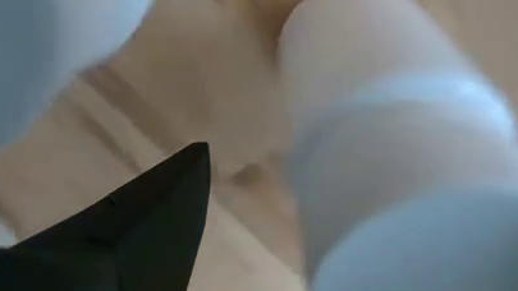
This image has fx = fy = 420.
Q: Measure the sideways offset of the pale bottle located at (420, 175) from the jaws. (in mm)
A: That's 7mm to the right.
